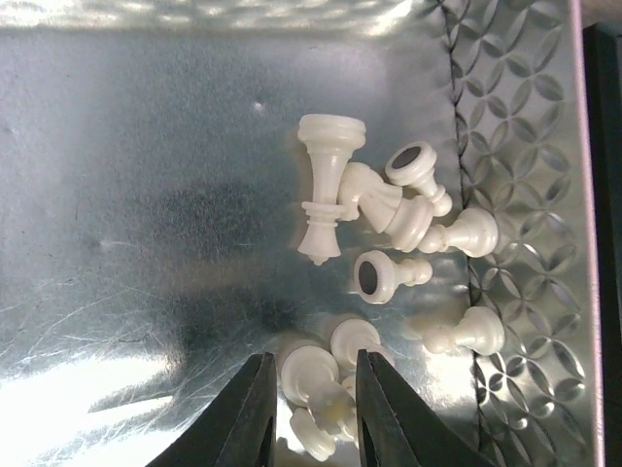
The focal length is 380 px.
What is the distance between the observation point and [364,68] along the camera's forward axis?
121 millimetres

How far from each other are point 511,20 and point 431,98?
3.2 cm

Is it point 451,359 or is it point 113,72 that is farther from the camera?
point 451,359

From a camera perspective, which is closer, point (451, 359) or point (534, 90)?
point (534, 90)

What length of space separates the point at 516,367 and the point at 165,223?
11.4 centimetres

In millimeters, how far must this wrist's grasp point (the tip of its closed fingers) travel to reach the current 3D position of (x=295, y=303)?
28

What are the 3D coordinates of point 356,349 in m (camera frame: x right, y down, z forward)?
(0.013, 0.035, 0.118)

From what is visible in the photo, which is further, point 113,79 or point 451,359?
point 451,359

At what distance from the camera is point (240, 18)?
4.33 inches

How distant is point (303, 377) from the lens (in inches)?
4.35

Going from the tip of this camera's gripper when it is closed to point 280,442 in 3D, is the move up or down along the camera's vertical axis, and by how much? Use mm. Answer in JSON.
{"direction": "down", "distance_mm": 28}

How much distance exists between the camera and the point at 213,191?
0.361ft

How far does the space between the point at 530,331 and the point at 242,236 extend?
8.8 cm

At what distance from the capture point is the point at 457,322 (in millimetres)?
132

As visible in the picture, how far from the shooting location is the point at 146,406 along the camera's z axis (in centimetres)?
10.7

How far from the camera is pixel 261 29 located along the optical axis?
0.112 metres

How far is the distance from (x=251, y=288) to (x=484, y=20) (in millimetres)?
105

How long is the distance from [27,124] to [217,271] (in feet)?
0.202

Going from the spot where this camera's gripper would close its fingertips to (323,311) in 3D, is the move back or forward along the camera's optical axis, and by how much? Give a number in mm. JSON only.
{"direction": "forward", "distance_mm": 25}

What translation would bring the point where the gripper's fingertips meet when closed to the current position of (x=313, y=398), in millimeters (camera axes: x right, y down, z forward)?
(-1, 9, 9)

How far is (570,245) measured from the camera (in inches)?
3.69

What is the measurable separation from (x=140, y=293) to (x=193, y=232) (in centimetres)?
2.2

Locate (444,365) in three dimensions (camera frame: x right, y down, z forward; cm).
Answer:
(4.5, 4.5, 13.3)

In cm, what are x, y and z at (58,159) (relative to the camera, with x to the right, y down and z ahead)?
(-6.7, -2.0, 9.9)

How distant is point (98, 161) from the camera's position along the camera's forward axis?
0.334ft
